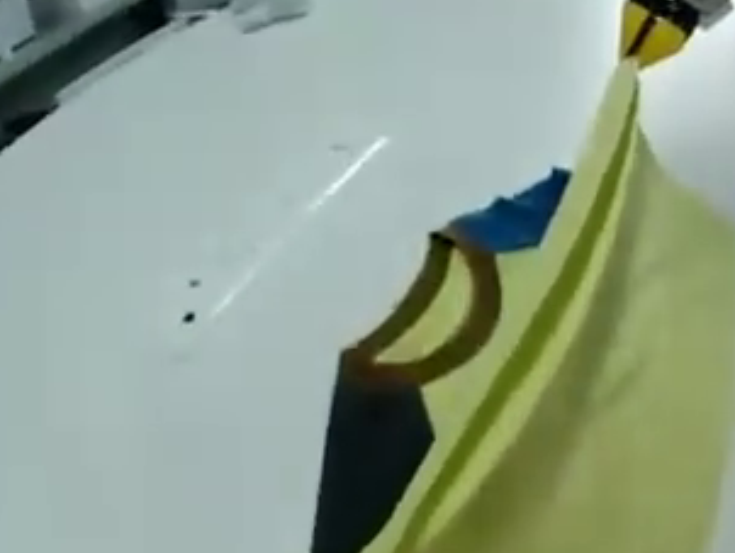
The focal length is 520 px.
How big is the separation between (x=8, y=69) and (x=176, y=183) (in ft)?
5.318

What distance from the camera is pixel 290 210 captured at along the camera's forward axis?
0.422 m

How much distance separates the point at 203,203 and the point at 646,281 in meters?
0.365

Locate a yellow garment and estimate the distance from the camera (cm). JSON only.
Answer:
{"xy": [604, 408], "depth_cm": 25.4}

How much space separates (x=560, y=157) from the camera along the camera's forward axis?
0.441 metres

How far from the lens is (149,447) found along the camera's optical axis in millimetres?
279

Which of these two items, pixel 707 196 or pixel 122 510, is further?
pixel 707 196

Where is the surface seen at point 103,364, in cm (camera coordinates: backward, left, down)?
(-32.9, 18.7, 5.7)

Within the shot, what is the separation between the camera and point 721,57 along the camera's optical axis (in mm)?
643

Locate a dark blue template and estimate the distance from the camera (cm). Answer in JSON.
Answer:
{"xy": [371, 459], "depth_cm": 25.9}

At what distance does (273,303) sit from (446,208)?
15.4 cm

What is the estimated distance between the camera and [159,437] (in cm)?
28.3

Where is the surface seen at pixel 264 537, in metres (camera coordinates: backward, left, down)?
(-0.235, 0.053, 0.131)

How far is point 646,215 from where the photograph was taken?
1.134 ft

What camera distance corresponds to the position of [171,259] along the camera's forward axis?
0.398m

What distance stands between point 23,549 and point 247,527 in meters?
0.155

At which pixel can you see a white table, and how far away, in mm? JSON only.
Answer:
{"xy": [69, 400], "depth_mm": 310}

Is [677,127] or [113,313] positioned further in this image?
[677,127]

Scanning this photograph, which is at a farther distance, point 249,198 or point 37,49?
point 37,49

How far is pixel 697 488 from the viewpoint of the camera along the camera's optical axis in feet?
0.711
